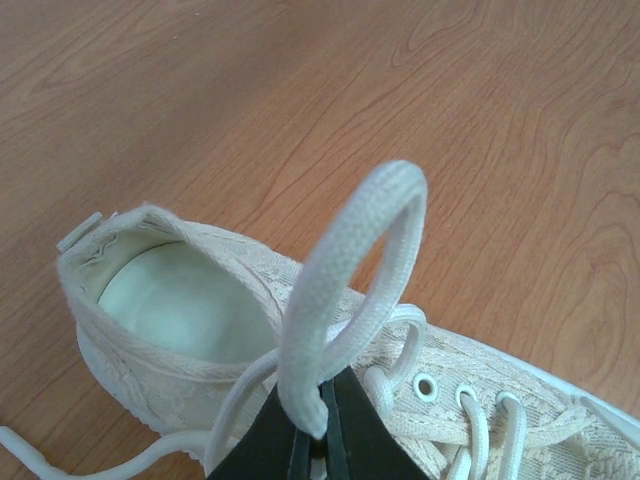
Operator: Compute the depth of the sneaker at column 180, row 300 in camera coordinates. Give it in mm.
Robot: 138
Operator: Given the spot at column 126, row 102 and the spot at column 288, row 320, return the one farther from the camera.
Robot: spot at column 126, row 102
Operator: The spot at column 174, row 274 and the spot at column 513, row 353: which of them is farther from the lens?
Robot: spot at column 513, row 353
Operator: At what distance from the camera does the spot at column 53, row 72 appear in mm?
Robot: 282
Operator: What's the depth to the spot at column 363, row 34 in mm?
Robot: 320
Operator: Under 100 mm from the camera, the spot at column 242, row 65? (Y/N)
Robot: N
